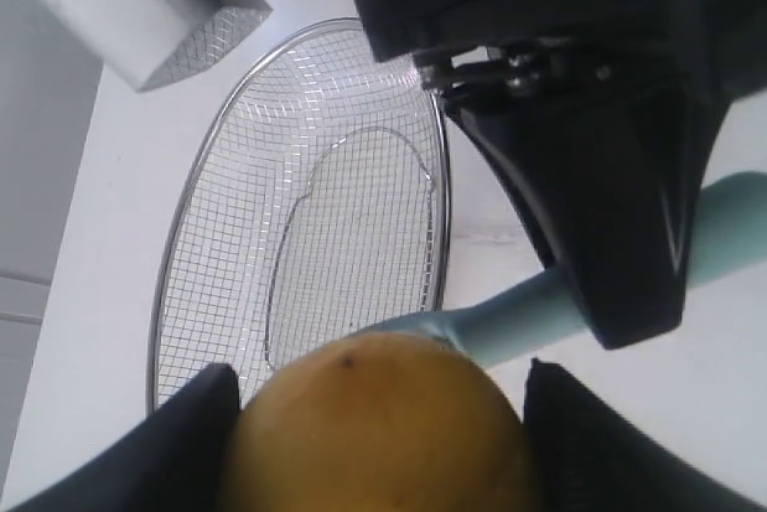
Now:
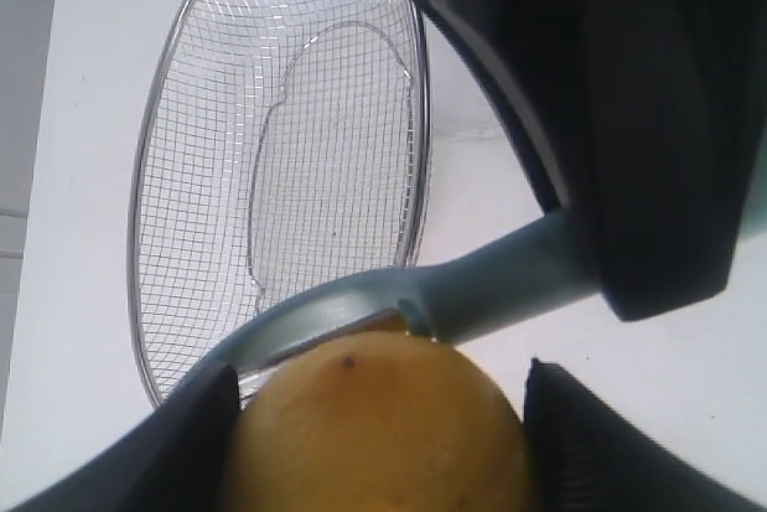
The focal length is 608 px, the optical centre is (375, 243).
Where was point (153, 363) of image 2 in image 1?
hidden
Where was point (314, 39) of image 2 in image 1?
[342, 140]
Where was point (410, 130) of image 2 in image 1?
[430, 230]
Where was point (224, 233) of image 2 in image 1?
[244, 317]
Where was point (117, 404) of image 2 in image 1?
hidden
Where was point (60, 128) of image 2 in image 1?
[94, 205]
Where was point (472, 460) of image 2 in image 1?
moved
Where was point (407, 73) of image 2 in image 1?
[428, 177]
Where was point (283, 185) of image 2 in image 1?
[304, 273]
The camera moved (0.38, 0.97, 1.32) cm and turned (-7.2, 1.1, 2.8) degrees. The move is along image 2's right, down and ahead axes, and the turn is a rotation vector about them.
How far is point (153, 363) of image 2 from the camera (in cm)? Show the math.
In image 1: hidden, so can't triangulate
Depth ~ 36.4 cm
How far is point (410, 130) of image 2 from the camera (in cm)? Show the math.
In image 1: (430, 230)
Lens distortion: small
With the camera's turn undone = (430, 230) rotated by (7.2, -1.1, -2.8) degrees = (416, 151)
Disparity in y = 151 - 130 = 21 px
Pixels from centre = 151 - 243 = -92 px
Depth = (focal length * move down - pixels from centre * move ahead) / disparity = (608 * 0.97 - (-92) * 1.32) / 21 = (589.76 - (-121.44)) / 21 = 711.2 / 21 = 33.9 cm
